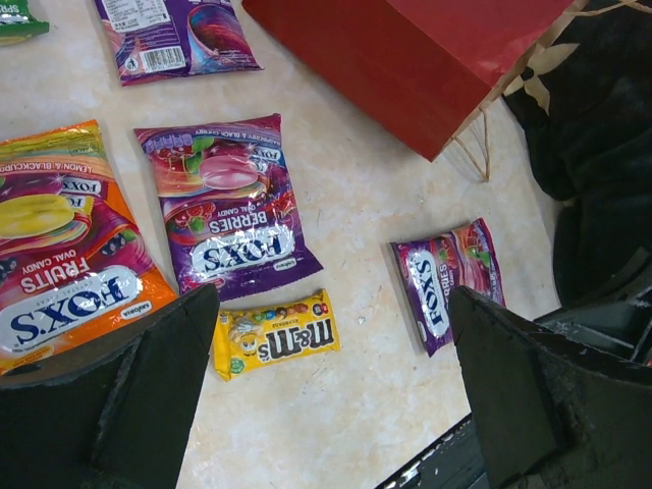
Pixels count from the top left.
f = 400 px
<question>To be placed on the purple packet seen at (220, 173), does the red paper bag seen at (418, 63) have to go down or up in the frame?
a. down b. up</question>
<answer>a. down</answer>
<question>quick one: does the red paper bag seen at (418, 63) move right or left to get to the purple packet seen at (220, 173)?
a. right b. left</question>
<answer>b. left</answer>
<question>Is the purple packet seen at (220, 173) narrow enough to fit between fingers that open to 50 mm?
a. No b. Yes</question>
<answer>a. No</answer>
